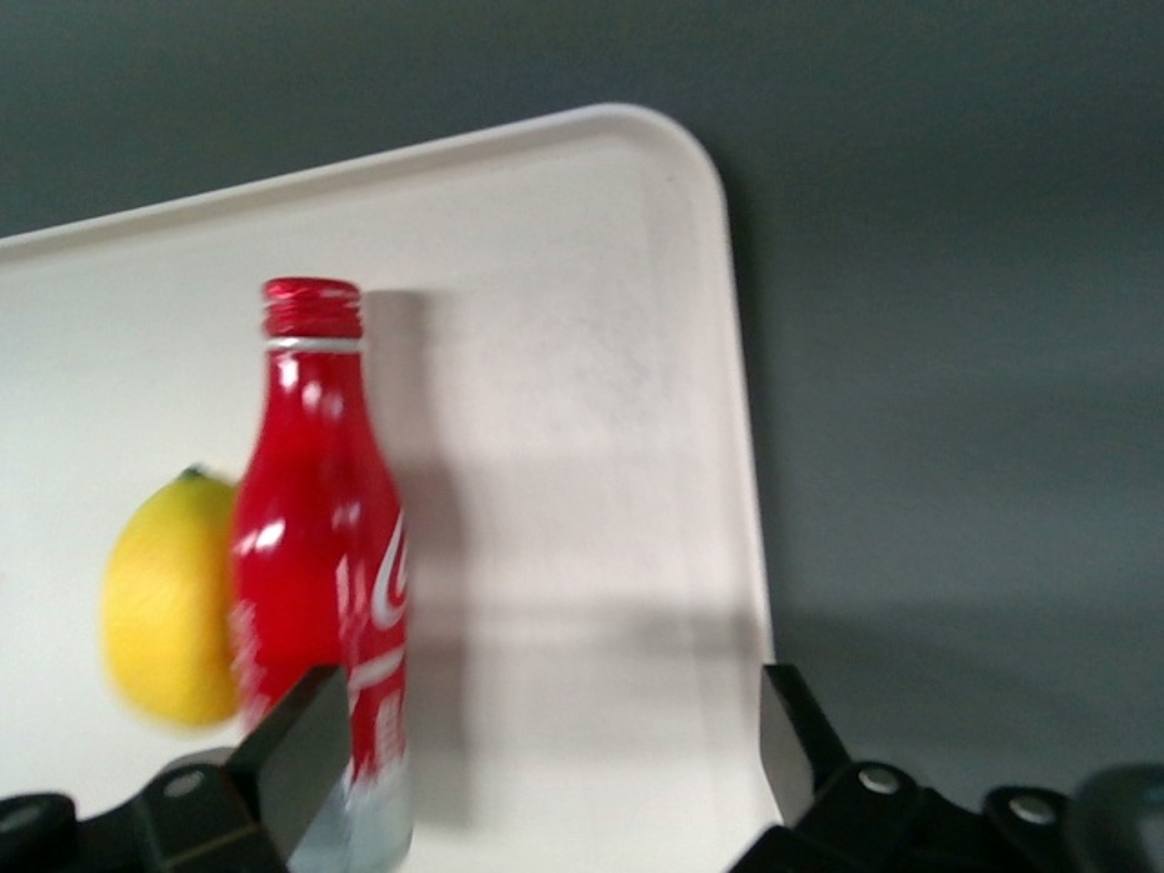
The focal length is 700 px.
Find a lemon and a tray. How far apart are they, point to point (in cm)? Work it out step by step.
Lemon: at (166, 602), depth ≈ 21.9 cm
Tray: at (582, 364), depth ≈ 23.3 cm
Difference across the image ≈ 15.2 cm
Depth difference = 23.3 - 21.9 = 1.4 cm
Total distance = √(difference across the image² + depth difference²) = √(15.2² + 1.4²) = 15.3 cm
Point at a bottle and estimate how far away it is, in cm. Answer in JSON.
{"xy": [330, 548], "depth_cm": 20.2}
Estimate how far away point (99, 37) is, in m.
0.260
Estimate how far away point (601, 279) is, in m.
0.229
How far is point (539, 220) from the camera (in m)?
0.232
